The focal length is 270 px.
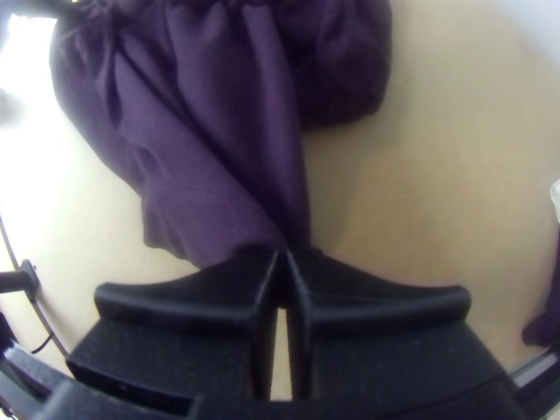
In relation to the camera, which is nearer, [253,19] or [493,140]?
[253,19]

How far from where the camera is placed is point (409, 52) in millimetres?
207

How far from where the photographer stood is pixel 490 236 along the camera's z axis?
0.19 m

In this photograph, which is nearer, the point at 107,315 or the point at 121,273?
the point at 107,315

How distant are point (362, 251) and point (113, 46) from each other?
29.8cm

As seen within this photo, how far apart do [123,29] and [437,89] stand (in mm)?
319

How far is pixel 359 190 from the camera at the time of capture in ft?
0.68

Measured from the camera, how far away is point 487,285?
0.628 ft

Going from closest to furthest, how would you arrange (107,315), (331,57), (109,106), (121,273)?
(107,315)
(331,57)
(109,106)
(121,273)

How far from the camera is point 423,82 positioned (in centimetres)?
20.5

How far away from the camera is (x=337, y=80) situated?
169 mm

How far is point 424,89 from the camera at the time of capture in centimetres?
20.5

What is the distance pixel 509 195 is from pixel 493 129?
0.226 feet

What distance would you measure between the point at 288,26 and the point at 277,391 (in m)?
0.31

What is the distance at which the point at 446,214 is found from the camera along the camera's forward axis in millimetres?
199

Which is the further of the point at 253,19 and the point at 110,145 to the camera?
the point at 110,145

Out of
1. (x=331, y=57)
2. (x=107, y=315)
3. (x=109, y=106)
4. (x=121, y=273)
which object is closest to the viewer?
(x=107, y=315)

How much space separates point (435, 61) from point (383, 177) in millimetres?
140

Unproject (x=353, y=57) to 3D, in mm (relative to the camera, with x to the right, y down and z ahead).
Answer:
(53, -107, 163)

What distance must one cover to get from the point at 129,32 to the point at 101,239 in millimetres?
209

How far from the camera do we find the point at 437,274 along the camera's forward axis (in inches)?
7.79

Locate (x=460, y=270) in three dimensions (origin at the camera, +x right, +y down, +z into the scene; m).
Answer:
(0.159, 0.059, 0.196)

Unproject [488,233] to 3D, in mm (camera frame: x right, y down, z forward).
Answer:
(193, 29, 194)
